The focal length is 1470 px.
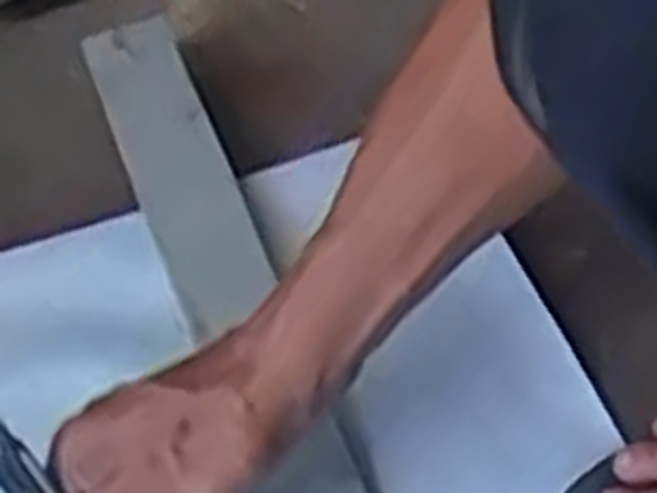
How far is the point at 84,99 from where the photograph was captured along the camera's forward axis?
833 millimetres

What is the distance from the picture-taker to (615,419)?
2.160 feet

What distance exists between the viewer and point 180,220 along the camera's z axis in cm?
73.4

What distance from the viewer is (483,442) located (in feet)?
2.157

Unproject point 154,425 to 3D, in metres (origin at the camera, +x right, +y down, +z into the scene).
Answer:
(-0.061, 0.063, 0.510)

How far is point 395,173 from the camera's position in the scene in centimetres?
51.1

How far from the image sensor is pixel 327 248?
514mm

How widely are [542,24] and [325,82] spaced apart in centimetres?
50.7

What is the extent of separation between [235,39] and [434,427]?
288mm

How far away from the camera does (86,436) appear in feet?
1.718

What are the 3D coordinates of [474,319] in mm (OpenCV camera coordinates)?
(68, 34, 685)

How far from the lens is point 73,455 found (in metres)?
0.526

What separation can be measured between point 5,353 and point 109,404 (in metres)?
0.186

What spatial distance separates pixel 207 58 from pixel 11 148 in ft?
0.395

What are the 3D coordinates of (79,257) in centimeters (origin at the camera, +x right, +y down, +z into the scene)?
(-12.3, 0.5, 72.8)

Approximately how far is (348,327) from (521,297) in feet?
0.620

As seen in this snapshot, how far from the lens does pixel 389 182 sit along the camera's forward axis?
0.512m
